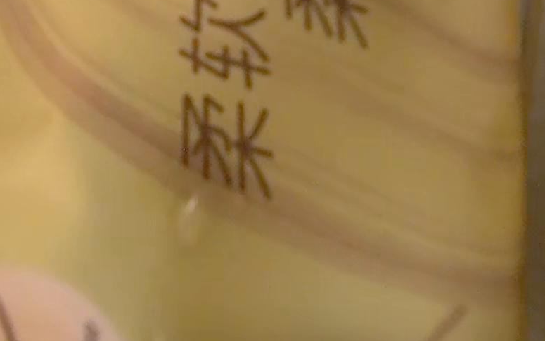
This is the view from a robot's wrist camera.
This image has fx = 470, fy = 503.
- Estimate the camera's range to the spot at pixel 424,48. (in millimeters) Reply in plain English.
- Seen from the camera, the spot at pixel 424,48 lies at a depth of 59 mm.
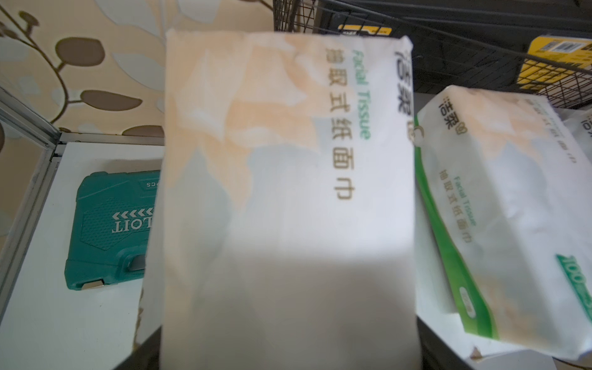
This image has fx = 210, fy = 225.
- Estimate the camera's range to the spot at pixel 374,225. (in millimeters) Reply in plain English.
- Seen from the camera, the spot at pixel 374,225 lies at a depth of 61 mm.
